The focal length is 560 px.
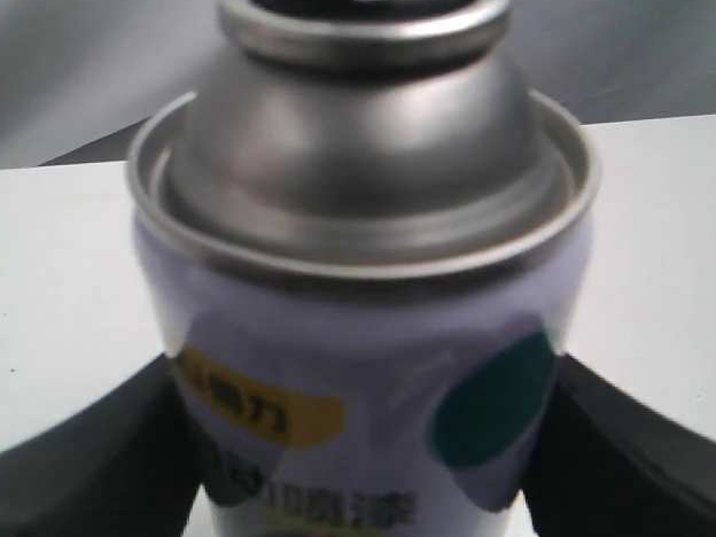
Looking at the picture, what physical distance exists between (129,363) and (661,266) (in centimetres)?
23.4

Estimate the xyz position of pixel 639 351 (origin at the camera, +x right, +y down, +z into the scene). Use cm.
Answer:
(10.9, 3.2, 22.2)

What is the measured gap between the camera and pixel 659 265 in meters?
0.264

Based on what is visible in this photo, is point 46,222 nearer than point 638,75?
Yes

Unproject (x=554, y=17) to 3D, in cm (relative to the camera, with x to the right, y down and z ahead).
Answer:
(22.4, -28.6, 63.8)

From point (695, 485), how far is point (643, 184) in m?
0.291

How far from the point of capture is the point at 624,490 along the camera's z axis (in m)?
0.078

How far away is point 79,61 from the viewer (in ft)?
1.765

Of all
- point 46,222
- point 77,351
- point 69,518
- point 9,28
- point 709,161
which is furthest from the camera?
point 9,28

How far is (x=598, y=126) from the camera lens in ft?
1.252

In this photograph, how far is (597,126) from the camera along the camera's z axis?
1.252 ft

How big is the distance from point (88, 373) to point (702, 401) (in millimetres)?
222

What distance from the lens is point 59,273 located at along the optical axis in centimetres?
25.9

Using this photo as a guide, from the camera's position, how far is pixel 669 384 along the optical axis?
0.210 m

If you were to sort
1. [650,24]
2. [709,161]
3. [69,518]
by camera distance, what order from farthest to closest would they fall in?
[650,24] → [709,161] → [69,518]

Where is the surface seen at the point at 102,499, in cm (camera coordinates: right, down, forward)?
(-3.3, 3.0, 7.5)

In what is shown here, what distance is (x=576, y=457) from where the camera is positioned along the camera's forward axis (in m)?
0.089

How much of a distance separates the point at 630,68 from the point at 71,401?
2.362 ft

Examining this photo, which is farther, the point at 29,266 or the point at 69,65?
the point at 69,65

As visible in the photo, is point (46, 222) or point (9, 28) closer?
point (46, 222)

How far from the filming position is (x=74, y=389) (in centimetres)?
20.8

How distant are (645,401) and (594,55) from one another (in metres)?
0.591
